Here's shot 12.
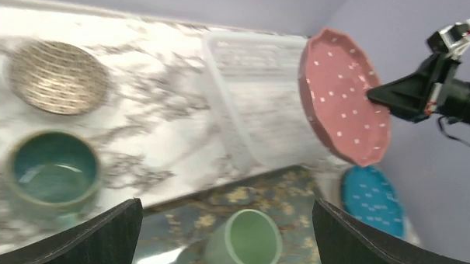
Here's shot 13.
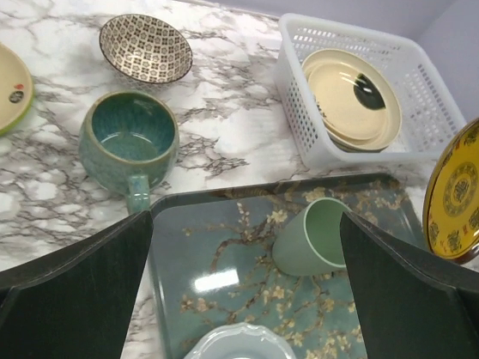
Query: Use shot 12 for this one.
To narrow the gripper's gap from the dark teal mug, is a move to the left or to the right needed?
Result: left
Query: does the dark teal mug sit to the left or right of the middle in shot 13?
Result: left
